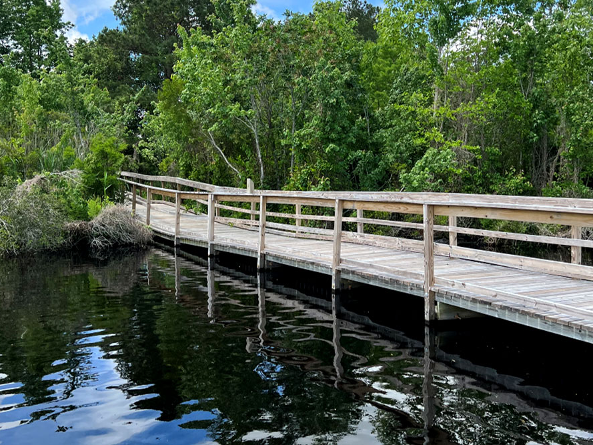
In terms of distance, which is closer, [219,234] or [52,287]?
[52,287]

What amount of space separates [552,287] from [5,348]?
673cm

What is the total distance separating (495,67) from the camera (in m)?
20.5

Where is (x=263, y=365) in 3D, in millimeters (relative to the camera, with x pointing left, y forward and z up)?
(360, 6525, -1572)

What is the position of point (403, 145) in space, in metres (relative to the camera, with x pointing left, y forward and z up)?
(-3.43, 19.09, 2.47)

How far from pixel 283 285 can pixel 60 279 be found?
15.2 ft

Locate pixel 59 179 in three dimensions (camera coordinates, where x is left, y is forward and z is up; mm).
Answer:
(6875, 17098, 1256)

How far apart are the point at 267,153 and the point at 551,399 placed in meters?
16.2

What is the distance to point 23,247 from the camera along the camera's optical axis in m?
15.6

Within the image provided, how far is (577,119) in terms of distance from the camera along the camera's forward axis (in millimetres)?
19187

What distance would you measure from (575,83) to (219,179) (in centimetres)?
1304

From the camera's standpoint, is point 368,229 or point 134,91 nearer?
point 368,229

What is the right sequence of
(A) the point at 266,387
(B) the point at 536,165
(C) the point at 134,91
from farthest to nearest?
(C) the point at 134,91 > (B) the point at 536,165 > (A) the point at 266,387

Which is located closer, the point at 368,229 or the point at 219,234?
the point at 219,234

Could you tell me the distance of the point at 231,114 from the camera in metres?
18.6

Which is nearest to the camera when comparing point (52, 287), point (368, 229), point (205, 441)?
point (205, 441)

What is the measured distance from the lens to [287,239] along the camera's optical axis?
13.6 m

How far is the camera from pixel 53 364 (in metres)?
6.55

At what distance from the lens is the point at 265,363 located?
6.58 meters

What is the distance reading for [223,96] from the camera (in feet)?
62.4

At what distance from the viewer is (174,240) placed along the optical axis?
55.9ft

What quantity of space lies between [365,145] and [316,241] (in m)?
8.21

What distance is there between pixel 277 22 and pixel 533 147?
34.1ft
